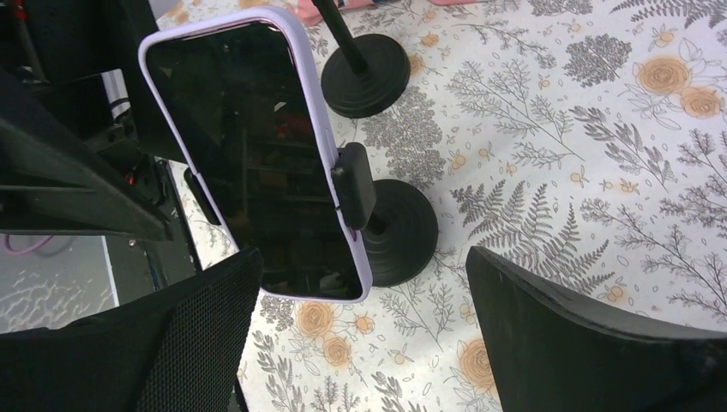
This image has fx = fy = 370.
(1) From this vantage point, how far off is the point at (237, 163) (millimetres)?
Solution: 171 millimetres.
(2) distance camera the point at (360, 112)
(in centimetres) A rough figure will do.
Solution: 44 centimetres.
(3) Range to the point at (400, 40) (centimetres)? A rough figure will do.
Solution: 46 centimetres.
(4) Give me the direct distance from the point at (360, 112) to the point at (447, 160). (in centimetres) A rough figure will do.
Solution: 12 centimetres.
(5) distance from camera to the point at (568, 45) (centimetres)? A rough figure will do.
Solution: 38 centimetres.
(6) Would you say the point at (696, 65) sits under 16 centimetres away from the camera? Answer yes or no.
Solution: No.
